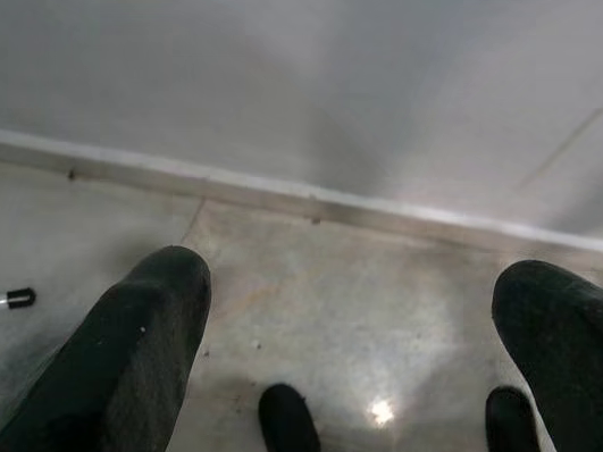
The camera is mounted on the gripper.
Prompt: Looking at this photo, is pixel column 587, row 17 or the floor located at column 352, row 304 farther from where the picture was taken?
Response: floor located at column 352, row 304

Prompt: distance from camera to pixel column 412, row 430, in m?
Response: 0.647

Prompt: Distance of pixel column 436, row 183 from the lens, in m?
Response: 0.557

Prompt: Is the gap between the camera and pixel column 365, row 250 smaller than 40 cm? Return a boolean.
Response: False

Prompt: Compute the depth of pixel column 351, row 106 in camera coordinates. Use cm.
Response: 43.5

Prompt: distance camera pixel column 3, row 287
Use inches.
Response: 27.9

